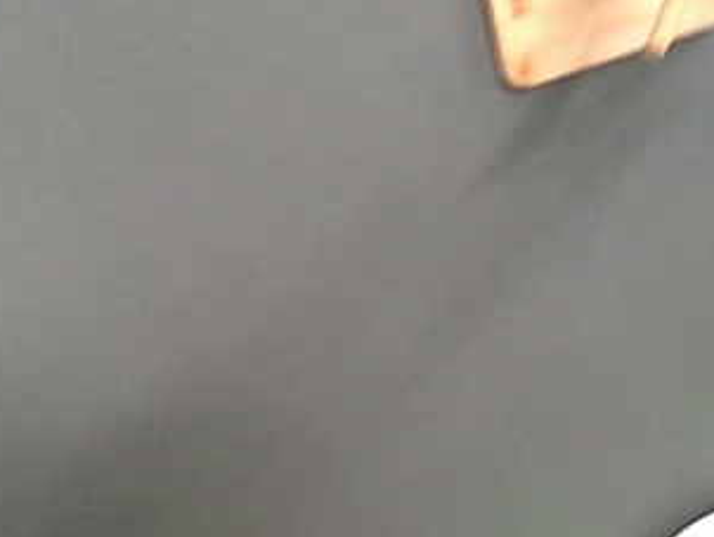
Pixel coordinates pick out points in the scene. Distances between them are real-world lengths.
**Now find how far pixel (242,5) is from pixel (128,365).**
About 22.8 centimeters apart.

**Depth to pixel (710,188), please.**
64.4 centimeters.

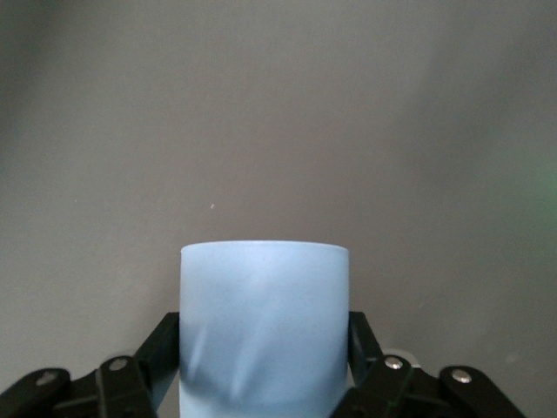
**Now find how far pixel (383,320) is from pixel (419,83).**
About 35.1 centimeters apart.

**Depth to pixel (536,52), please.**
43.8 centimeters.

